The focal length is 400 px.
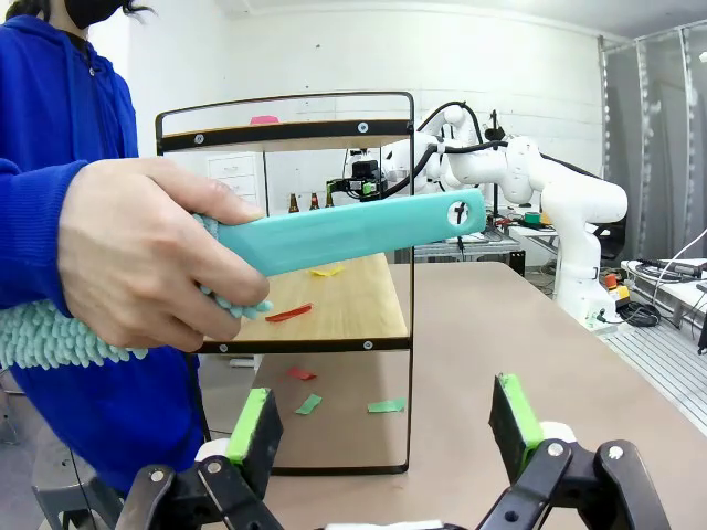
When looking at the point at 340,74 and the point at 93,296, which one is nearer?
the point at 93,296

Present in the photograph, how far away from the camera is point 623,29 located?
3.047 meters

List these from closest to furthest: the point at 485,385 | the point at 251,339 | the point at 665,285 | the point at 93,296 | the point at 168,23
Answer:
the point at 93,296 → the point at 251,339 → the point at 485,385 → the point at 665,285 → the point at 168,23

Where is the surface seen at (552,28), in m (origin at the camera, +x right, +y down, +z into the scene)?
(2.155, -2.693, 3.478)

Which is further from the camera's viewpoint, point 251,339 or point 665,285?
point 665,285

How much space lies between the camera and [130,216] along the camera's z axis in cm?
15.8

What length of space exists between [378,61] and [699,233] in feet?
11.650

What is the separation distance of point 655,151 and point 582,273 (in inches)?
139.59

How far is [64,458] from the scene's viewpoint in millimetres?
842

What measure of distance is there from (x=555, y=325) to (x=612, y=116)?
437.8 centimetres

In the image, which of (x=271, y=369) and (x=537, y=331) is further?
(x=537, y=331)

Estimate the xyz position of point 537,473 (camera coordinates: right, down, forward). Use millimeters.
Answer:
(47, 52, 88)

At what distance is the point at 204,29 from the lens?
9.396 feet

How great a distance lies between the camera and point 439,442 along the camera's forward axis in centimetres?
42.5

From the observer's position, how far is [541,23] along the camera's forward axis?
3.461 metres

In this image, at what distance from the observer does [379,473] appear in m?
0.380

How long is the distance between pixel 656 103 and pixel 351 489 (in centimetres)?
449.2

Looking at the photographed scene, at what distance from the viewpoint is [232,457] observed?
0.108 meters

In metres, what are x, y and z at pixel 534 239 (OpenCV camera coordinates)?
(1.175, -0.220, 2.495)

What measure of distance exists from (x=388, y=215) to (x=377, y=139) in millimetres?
120

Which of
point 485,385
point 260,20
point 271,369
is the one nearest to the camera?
point 485,385

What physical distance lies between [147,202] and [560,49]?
4786mm

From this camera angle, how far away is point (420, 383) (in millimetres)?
548
